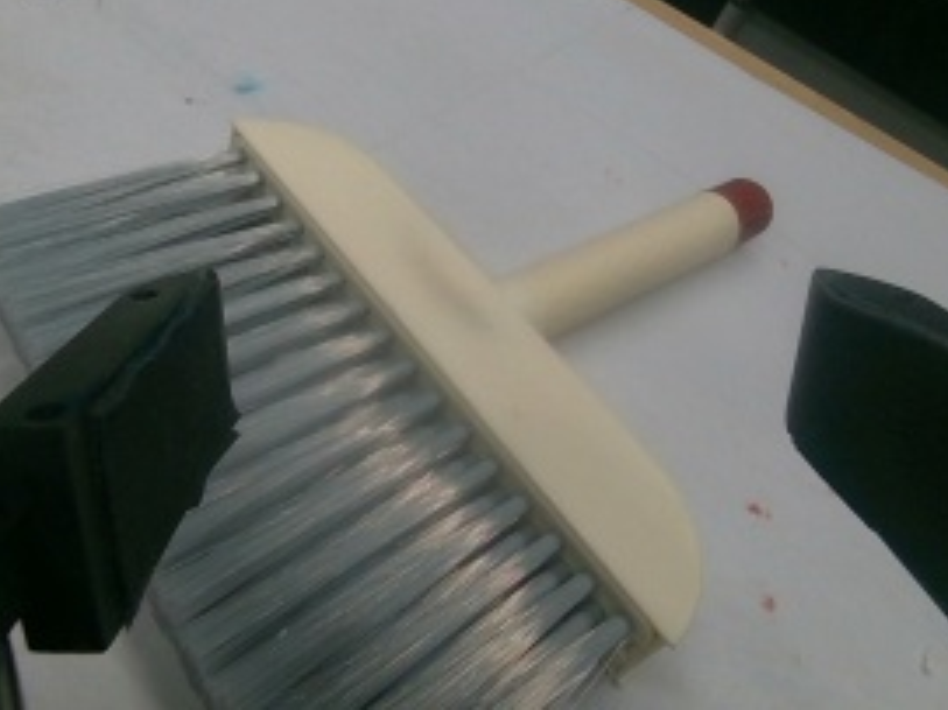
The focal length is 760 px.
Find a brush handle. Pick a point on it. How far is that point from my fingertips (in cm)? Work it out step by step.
Where the fingertips would meet: at (510, 334), depth ≈ 11.2 cm
Brush handle: at (645, 253), depth ≈ 23.9 cm
Forward = object depth - fingertip depth = 23.9 - 11.2 = 12.7 cm
Right of the fingertips ≈ 5.3 cm
Down from the fingertips ≈ -1.8 cm
Distance = sqrt(forward^2 + right^2 + down^2) = sqrt(12.7^2 + 5.3^2 + (-1.8)^2) = 13.9 cm
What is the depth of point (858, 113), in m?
1.517
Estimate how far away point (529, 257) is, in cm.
24.3
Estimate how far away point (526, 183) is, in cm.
27.1
